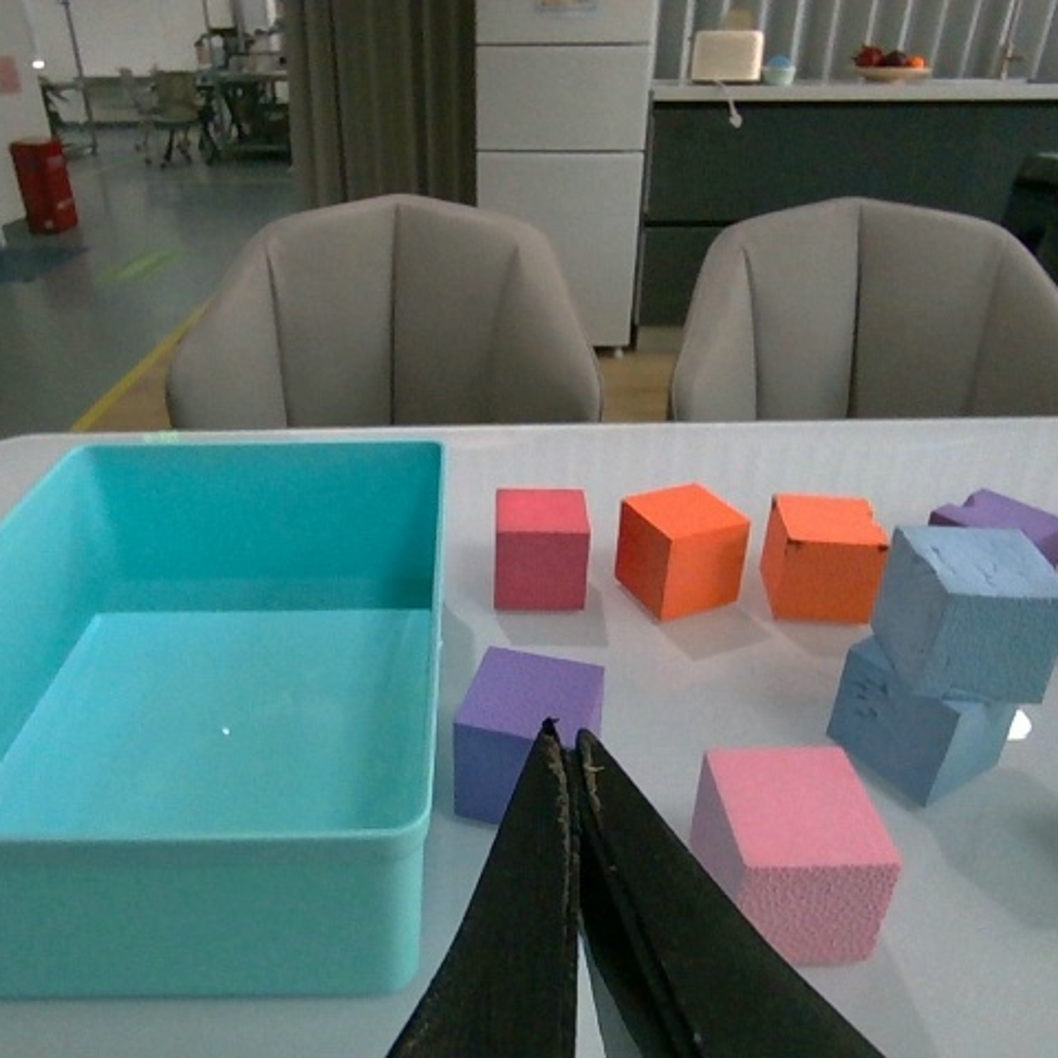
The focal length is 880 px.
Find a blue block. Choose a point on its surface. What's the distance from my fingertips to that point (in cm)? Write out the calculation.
Where the fingertips would meet: pixel (539, 726), depth ≈ 10.2 cm
Blue block: pixel (975, 611), depth ≈ 37.3 cm
Forward = object depth − fingertip depth = 37.3 − 10.2 = 27.1 cm
Right of the fingertips ≈ 21.1 cm
Down from the fingertips ≈ 0.9 cm
Straight-line distance = √(forward² + right² + down²) = √(27.1² + 21.1² + 0.9²) = 34.4 cm
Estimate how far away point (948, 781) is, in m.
0.424
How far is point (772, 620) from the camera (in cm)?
56.6
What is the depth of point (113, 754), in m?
0.463
